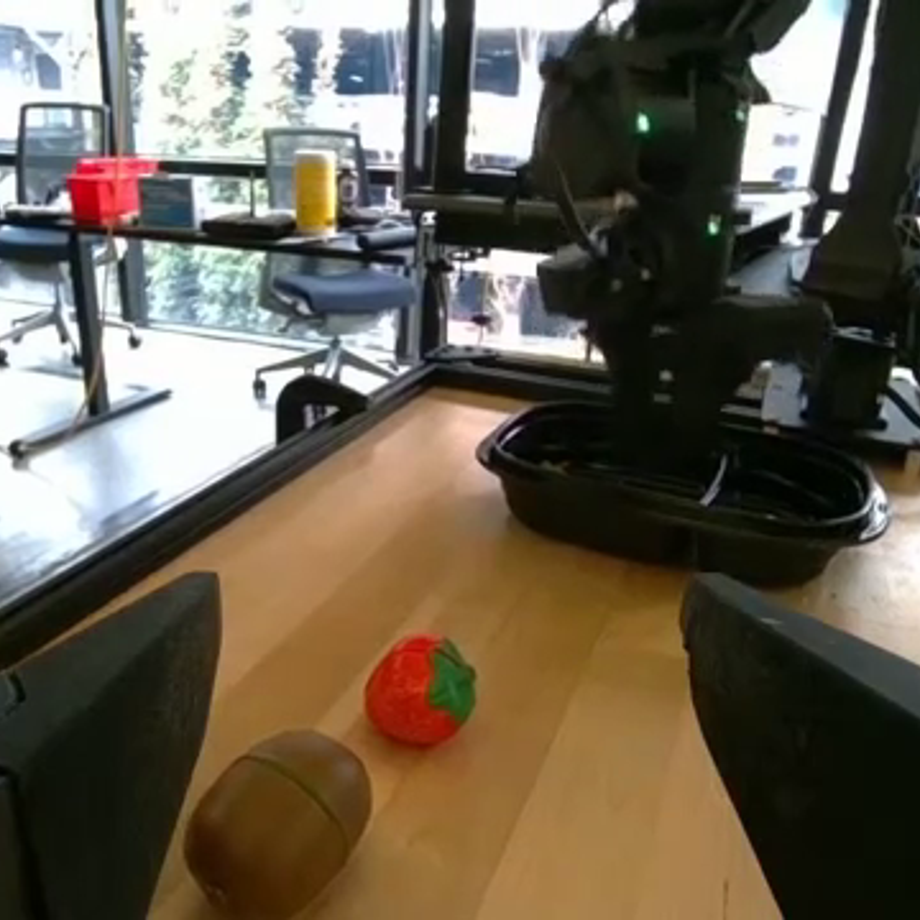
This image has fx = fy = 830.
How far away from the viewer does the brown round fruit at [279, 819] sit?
Maybe 25.4 cm.
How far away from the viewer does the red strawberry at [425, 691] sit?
Maybe 32.9 cm.
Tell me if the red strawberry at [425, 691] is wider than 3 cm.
Yes
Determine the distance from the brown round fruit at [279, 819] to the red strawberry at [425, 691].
roughly 9.2 cm
